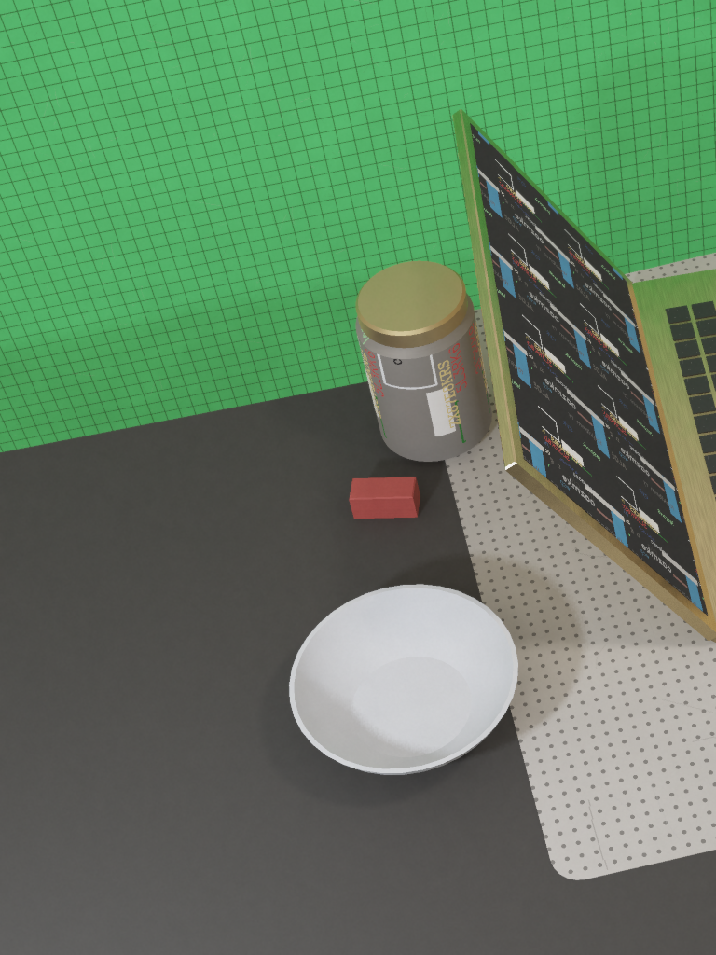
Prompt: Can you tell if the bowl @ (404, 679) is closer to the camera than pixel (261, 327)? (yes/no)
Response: Yes

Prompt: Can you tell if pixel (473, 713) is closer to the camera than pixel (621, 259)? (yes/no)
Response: Yes

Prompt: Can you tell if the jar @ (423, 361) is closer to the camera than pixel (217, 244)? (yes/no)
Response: Yes

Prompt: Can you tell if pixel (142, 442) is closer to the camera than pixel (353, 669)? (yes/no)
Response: No

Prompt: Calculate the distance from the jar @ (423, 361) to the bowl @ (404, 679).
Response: About 21.1 centimetres

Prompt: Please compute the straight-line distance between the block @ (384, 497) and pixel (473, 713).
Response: About 18.3 centimetres

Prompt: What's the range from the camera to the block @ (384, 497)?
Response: About 115.5 centimetres

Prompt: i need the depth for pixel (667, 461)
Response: About 112.7 centimetres

